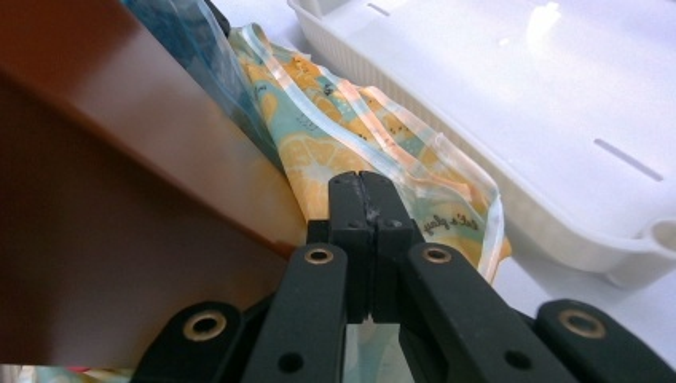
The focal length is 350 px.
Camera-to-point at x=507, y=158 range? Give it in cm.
19.9 centimetres
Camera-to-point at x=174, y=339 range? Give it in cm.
5.4 centimetres
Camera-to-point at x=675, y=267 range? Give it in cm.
12.7 centimetres
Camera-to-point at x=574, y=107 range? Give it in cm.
20.6 centimetres
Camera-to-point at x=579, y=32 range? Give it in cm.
23.8 centimetres
